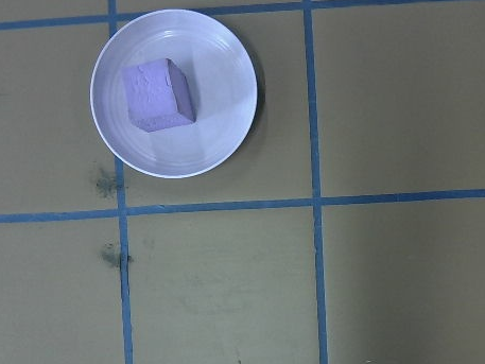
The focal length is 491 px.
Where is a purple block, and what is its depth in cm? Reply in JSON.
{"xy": [156, 96], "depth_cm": 53.9}
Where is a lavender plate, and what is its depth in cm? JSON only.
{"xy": [220, 109], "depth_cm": 59.7}
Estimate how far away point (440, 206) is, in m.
0.593
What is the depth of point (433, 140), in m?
0.593
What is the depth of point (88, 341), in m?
0.609
